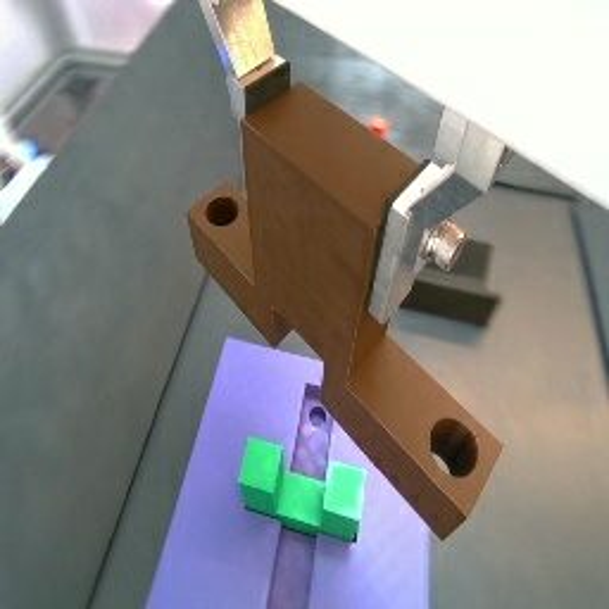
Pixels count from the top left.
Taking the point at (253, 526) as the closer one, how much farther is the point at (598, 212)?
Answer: Approx. 23.1 centimeters.
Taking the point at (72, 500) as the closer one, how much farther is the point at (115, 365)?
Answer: Approx. 5.5 centimeters.
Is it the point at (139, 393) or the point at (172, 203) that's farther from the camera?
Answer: The point at (172, 203).
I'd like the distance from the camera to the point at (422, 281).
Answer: Approx. 47.2 centimeters.
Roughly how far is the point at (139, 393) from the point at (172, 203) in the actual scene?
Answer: Approx. 20.1 centimeters.
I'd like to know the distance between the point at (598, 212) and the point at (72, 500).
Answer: Approx. 75.4 centimeters.
